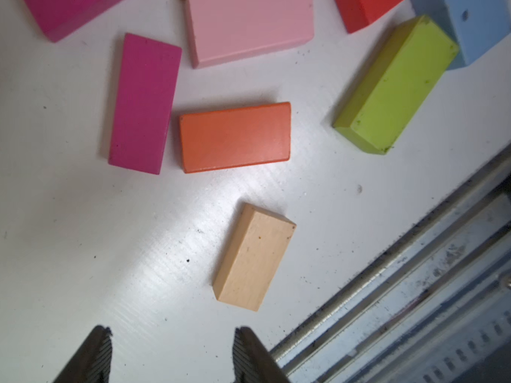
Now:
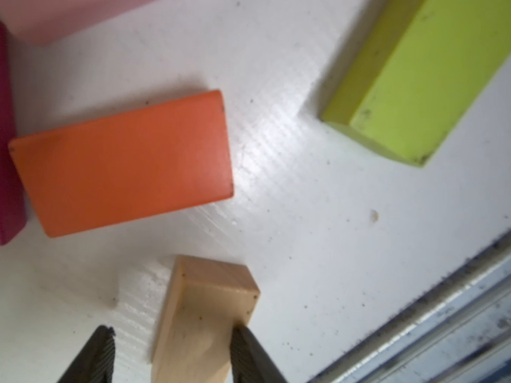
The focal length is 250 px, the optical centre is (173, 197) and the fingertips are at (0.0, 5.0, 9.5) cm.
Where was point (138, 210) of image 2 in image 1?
[238, 162]
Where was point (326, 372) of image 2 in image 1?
[326, 306]
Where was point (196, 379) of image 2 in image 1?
[249, 286]
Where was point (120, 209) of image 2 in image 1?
[228, 160]
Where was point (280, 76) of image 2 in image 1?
[313, 101]
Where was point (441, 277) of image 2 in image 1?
[399, 236]
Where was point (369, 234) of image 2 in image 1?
[356, 200]
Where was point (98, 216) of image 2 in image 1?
[215, 163]
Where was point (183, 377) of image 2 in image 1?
[241, 283]
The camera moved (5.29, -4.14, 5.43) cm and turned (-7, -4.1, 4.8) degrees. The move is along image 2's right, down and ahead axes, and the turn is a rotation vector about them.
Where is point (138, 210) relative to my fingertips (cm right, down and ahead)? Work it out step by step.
In image 1: (238, 162)
Lens distortion: small
Corrected for the turn = (238, 162) rotated by (7, 4.1, -4.8) degrees = (255, 123)
Shift in x = 255 - 138 = 117 px
Pixels from centre = 255 - 173 = 82 px
Depth = (focal length × move right - pixels from centre × move ahead) / shift = (250 × 5.29 - 82 × 5.43) / 117 = (1322.5 - 445.26) / 117 = 877.24 / 117 = 7.5 cm
Right of the camera = (x - centre x) × depth / focal length = (138 - 173) × 7.5 / 250 = -1.1 cm
Down from the camera = (y - centre y) × depth / focal length = (210 - 197) × 7.5 / 250 = 0.4 cm
From the fingertips = (right, down, depth) - fingertips = (-1.1, 0.4, 7.5) - (0.0, 5.0, 9.5) = (-1.1, -4.6, -2.0) cm
Between the fingers? no
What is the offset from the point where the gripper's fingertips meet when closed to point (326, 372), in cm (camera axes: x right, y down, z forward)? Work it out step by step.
In image 1: (326, 306)
Lens distortion: small
Corrected for the turn = (326, 306) rotated by (7, 4.1, -4.8) degrees = (352, 262)
Shift in y = 262 - 372 = -110 px
Pixels from centre = 262 - 197 = 65 px
Depth = (focal length × move down - pixels from centre × move ahead) / shift = (250 × (-4.14) - 65 × 5.43) / (-110) = (-1035 - 352.95) / (-110) = -1387.95 / (-110) = 12.6 cm
Right of the camera ≈ 7.7 cm
Down from the camera ≈ 8.3 cm
From the fingertips = (right, down, depth) - fingertips = (7.7, 8.3, 12.6) - (0.0, 5.0, 9.5) = (7.7, 3.3, 3.1) cm
Between the fingers? no
